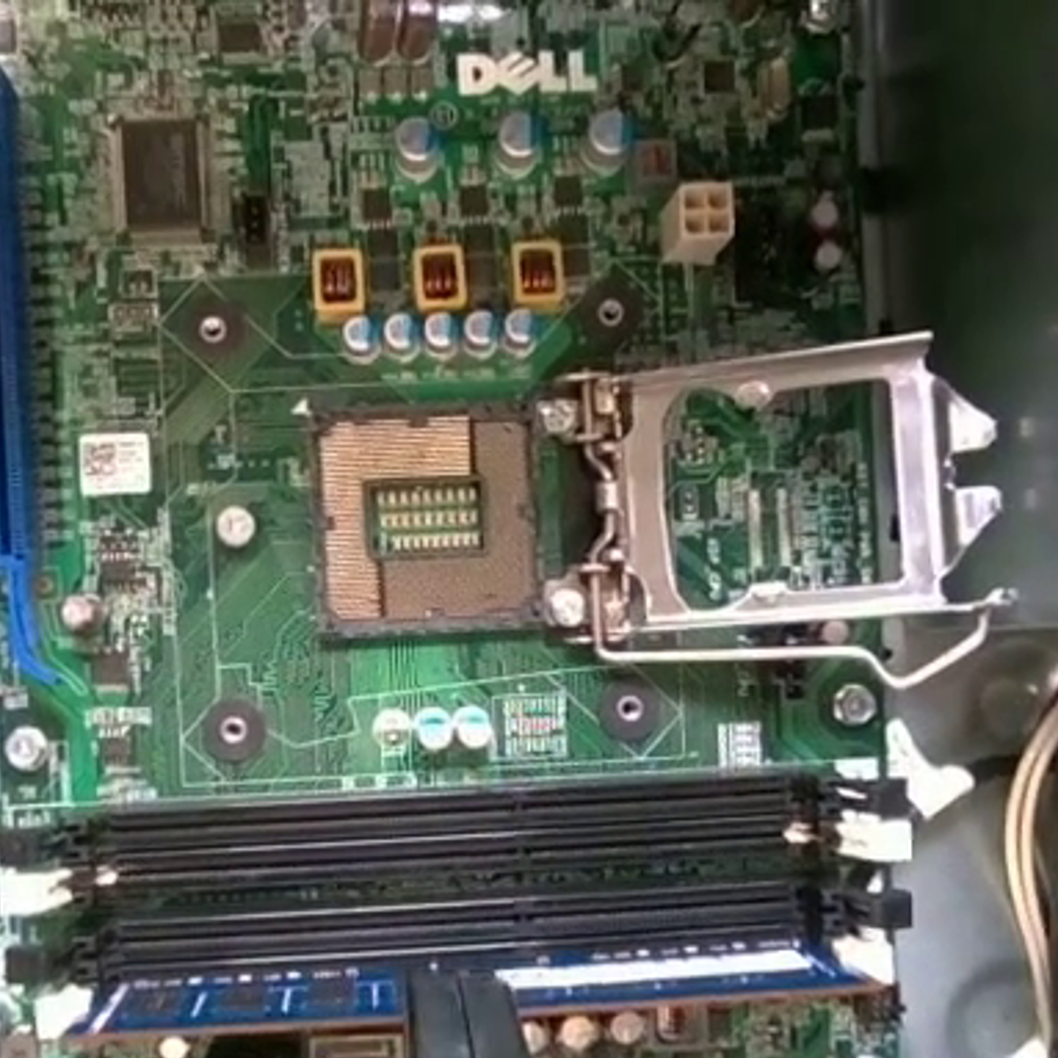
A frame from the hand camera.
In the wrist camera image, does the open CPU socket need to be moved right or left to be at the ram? right
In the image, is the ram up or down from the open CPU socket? down
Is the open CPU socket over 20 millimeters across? yep
